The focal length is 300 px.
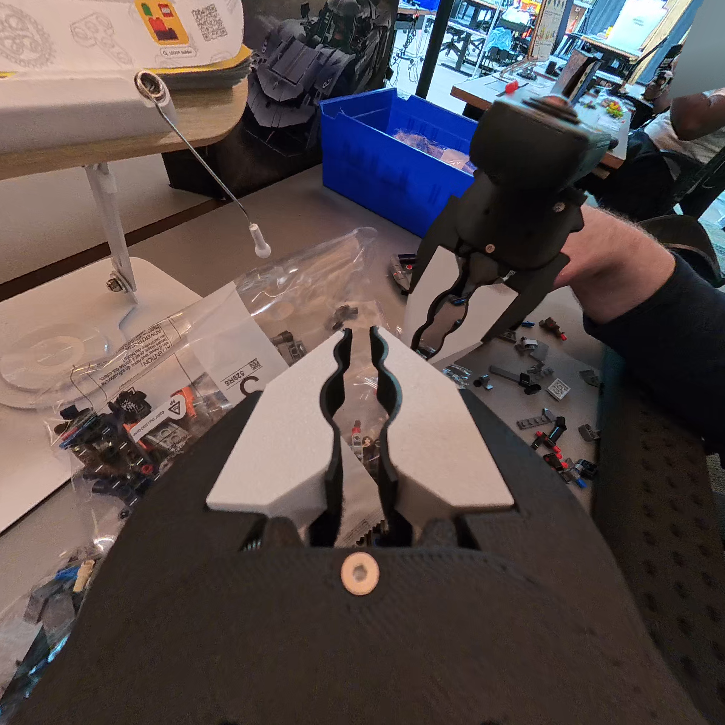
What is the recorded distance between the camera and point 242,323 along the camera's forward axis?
187mm

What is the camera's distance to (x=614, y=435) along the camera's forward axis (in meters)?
0.278

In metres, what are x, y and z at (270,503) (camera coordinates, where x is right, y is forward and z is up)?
(-0.019, 0.063, -0.029)

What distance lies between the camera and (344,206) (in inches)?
17.95

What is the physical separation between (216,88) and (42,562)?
0.929ft

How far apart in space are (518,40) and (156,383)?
6325mm

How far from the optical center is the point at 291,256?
0.347 m

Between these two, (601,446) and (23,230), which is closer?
(601,446)

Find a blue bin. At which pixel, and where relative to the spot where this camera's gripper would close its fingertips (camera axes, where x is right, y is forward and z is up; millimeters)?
(392, 157), offset (38, 236, 246)

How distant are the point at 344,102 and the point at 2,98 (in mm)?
432

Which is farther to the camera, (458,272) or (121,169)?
(121,169)

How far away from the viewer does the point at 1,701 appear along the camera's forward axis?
11.7 cm

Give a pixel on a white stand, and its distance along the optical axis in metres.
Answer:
(59, 313), 0.254 metres

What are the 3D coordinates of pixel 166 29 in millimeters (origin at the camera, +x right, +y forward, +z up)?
(-92, 143, 156)

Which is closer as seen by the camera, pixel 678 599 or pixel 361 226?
pixel 678 599

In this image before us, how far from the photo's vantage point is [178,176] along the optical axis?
0.383 metres

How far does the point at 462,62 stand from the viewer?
4.640 metres

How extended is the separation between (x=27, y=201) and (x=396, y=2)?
57.8 cm

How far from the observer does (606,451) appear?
27.2 centimetres

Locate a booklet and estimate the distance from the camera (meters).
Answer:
(98, 39), 0.128 meters
